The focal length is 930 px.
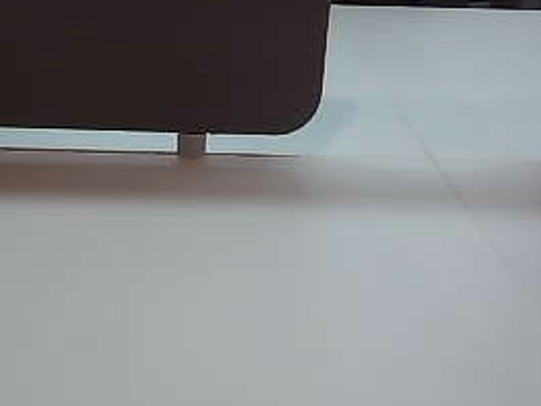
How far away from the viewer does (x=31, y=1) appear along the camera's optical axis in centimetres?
69.6

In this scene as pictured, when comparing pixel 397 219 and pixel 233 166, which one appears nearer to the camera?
pixel 397 219

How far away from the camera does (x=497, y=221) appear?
0.68 meters

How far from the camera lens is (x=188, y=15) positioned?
0.71 meters

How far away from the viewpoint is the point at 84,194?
68.0 cm

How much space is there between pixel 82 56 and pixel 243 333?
0.31m

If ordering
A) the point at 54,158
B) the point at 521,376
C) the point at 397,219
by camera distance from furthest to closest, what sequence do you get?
the point at 54,158
the point at 397,219
the point at 521,376

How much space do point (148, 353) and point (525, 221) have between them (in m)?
0.33

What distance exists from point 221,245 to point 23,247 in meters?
0.13

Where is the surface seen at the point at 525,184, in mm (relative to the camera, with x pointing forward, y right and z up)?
(764, 203, 13)

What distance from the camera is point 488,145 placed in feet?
2.80

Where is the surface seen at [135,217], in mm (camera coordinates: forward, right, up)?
(645, -94, -10)

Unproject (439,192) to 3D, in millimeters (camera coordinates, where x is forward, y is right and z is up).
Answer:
(730, 130, 7)

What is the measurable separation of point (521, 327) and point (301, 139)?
0.35 meters

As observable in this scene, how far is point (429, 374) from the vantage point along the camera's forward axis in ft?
1.56

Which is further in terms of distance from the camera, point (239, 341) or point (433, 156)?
point (433, 156)

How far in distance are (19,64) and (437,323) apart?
0.38 m

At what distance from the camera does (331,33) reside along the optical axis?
1.29 metres

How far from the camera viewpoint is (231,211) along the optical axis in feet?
2.19

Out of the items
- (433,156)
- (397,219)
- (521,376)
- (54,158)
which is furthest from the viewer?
(433,156)

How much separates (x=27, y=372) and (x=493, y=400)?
0.751ft

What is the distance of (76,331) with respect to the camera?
489 millimetres
